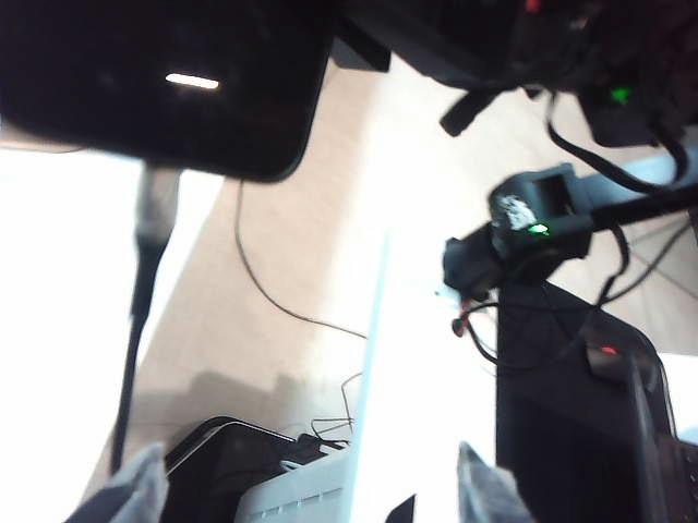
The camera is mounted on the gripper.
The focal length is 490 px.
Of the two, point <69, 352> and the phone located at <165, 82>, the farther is point <69, 352>.
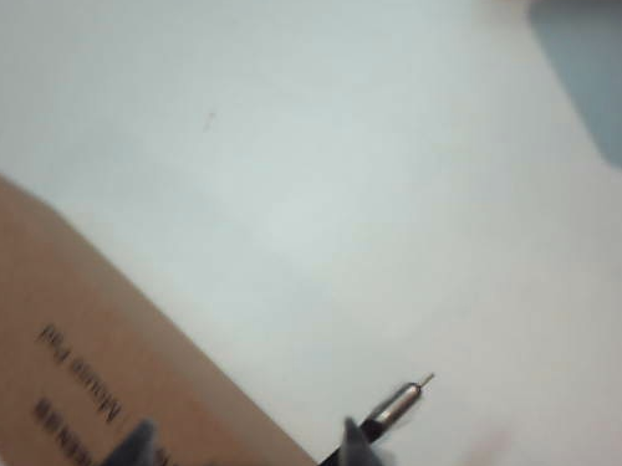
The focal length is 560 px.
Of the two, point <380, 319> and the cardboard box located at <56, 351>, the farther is point <380, 319>.
